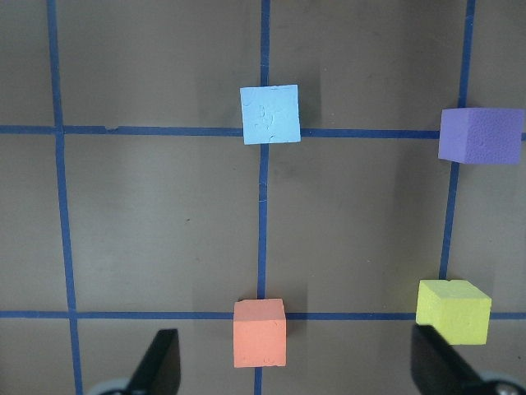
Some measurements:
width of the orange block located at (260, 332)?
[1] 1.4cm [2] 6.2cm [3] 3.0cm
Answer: [2]
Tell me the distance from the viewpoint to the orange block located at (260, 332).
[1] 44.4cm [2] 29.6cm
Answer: [1]
